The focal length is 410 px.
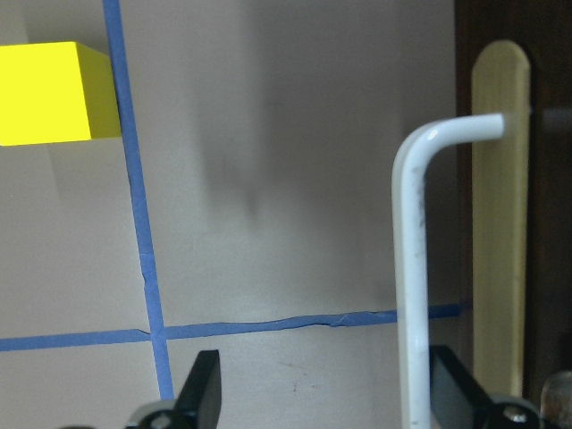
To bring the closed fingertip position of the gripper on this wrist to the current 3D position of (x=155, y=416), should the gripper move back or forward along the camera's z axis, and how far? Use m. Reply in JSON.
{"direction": "back", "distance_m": 0.054}

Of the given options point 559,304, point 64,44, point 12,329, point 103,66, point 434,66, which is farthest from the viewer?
point 12,329

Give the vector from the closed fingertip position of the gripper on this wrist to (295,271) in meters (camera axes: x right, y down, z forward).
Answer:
(-0.007, -0.018, 0.136)

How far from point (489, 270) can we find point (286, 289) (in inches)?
6.26

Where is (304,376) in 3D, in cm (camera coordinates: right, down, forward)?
(1.2, 12.1, 31.2)

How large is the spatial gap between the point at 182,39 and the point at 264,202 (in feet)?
0.381

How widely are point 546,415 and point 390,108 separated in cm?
19.4

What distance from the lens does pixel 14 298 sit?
291mm

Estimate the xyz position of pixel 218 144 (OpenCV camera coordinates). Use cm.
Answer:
(-4.7, -4.8, 27.6)

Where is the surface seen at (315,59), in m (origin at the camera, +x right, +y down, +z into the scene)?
(0.017, -0.102, 0.268)

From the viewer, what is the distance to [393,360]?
31.3 cm

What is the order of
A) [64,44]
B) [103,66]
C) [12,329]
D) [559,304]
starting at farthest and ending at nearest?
[12,329]
[103,66]
[64,44]
[559,304]

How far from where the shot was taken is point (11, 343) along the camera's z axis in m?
0.297

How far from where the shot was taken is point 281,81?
0.270 metres

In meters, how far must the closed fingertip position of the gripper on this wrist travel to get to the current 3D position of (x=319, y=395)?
0.175

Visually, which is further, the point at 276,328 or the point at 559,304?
the point at 276,328

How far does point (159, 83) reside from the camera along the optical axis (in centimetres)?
26.7

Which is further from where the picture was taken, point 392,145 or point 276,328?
point 276,328

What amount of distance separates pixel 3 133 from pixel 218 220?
5.19 inches

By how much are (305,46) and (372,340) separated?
8.37 inches

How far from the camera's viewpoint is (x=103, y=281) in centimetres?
29.1

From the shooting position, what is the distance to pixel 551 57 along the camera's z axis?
0.128 meters

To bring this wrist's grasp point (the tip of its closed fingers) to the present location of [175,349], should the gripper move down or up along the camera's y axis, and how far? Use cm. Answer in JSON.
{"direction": "down", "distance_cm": 4.0}

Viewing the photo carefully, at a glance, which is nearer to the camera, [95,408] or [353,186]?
[353,186]

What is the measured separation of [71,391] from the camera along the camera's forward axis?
30.7cm

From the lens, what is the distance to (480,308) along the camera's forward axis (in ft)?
0.574

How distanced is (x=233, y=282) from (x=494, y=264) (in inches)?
7.17
